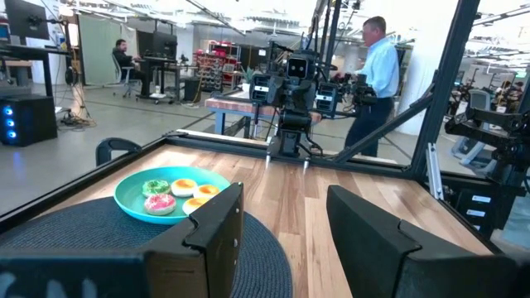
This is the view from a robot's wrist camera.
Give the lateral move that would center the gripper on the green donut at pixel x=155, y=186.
left: 220 mm

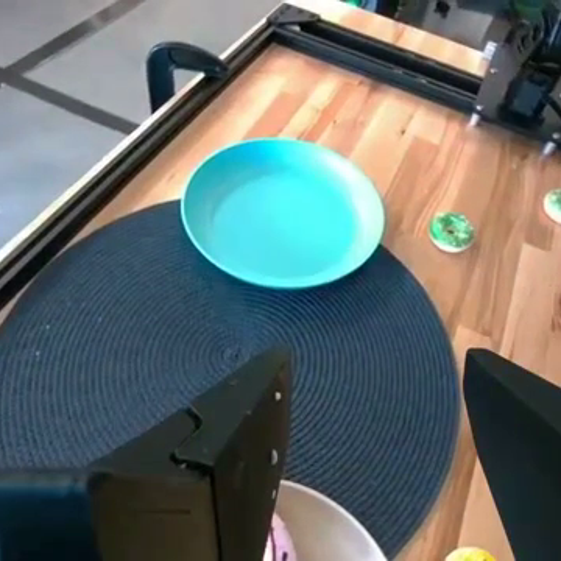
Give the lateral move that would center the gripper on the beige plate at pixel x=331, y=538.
left: 19 mm

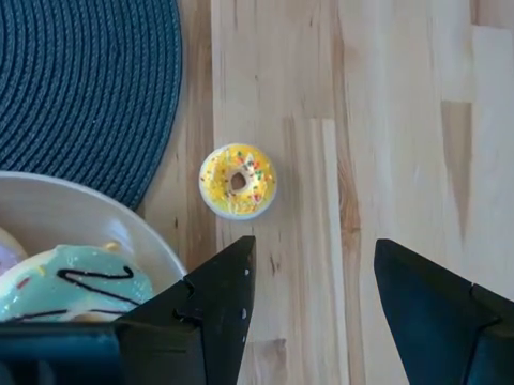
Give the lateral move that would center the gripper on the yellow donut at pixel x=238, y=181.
left: 46 mm

